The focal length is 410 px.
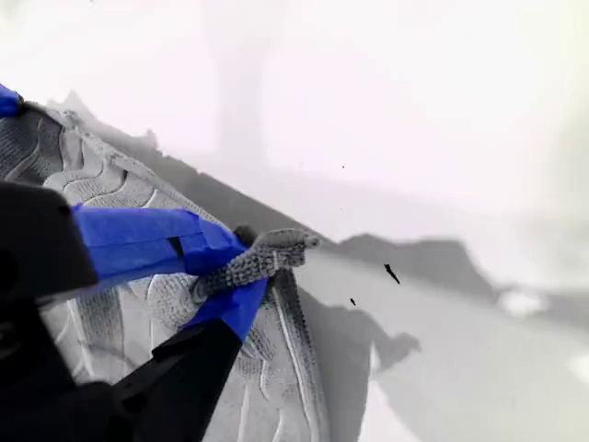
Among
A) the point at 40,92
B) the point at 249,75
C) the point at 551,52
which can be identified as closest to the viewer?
the point at 551,52

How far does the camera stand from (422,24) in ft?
0.436

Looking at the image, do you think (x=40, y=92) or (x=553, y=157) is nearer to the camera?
(x=553, y=157)

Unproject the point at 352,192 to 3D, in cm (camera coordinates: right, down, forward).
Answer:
(2.0, -1.0, 15.4)

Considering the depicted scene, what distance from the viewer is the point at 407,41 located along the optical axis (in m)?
0.137

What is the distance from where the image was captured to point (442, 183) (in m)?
0.139

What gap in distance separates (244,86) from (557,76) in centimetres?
10.9

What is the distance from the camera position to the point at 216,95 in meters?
0.177

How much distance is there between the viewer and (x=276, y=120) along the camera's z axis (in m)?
0.166

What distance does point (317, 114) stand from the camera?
157mm

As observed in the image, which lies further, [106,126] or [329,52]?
[106,126]

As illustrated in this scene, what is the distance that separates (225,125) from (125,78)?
0.061 metres

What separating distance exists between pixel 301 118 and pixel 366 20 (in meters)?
0.041

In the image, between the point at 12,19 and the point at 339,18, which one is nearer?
the point at 339,18

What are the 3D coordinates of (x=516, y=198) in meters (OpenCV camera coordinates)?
(0.068, -0.007, 0.130)

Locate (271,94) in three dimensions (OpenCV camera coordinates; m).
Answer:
(-0.011, -0.050, 0.165)

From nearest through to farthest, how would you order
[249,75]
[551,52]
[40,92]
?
[551,52], [249,75], [40,92]

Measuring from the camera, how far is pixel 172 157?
193 mm

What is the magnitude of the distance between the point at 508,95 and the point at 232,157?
0.347 feet

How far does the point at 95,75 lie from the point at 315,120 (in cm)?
12.3

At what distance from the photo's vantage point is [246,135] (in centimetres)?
17.3

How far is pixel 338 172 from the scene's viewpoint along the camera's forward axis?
0.156 metres

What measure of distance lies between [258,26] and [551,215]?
0.122 metres
